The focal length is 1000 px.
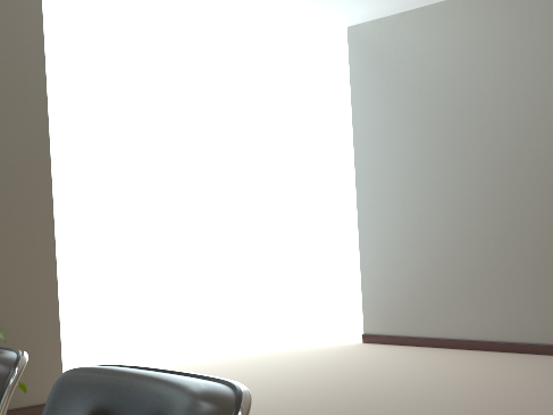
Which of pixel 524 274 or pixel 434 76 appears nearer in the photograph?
pixel 524 274

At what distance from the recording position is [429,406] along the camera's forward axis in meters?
6.20

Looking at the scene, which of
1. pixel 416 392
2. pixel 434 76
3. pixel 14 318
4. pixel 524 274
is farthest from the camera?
pixel 434 76

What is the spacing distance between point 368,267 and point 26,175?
4.38 m

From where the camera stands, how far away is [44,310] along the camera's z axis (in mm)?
6161

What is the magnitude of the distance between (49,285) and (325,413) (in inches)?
74.1

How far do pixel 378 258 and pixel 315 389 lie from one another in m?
2.77

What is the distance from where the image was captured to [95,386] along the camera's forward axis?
1927 mm

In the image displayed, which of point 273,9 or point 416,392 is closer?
point 416,392

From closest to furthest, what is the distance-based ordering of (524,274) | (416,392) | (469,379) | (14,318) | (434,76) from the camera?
1. (14,318)
2. (416,392)
3. (469,379)
4. (524,274)
5. (434,76)

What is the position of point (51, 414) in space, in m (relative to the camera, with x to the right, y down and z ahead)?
(-0.45, 0.42, 1.96)

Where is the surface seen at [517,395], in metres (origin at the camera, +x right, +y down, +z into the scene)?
(1.51, 1.19, 6.49)

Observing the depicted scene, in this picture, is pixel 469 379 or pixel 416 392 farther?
pixel 469 379

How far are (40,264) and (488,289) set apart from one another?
4.17m

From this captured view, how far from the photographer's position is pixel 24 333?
6.06m

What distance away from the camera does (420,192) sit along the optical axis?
30.3 feet

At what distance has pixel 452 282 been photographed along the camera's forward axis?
8987mm

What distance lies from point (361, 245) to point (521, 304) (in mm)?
1792

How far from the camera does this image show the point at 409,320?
935 centimetres

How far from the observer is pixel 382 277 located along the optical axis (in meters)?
9.57

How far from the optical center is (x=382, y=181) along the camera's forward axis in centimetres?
955

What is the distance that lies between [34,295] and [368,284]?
4.30 meters

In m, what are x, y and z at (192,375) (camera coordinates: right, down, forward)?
(-0.16, 0.32, 1.89)
